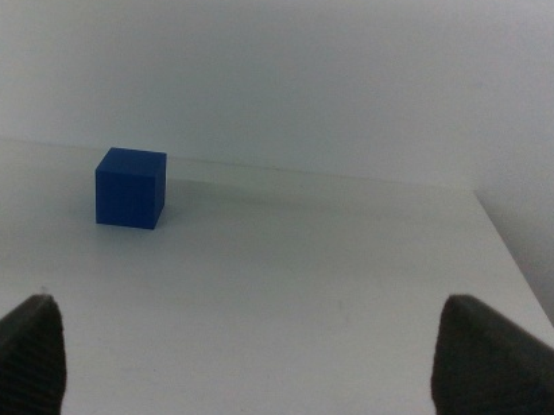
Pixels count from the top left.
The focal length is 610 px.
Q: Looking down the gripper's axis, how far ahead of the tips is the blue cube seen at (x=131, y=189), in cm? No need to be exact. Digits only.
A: 37
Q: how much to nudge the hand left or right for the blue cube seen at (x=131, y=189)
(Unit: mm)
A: 78 to the left
